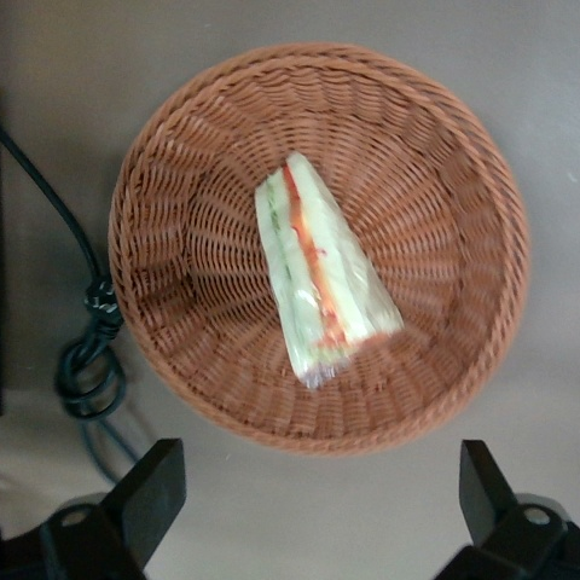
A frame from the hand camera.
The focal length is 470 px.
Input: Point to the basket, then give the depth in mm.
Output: column 480, row 193, 314mm
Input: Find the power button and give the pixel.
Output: Not in this picture.
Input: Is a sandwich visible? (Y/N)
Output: Y.
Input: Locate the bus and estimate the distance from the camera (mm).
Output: No bus in view.
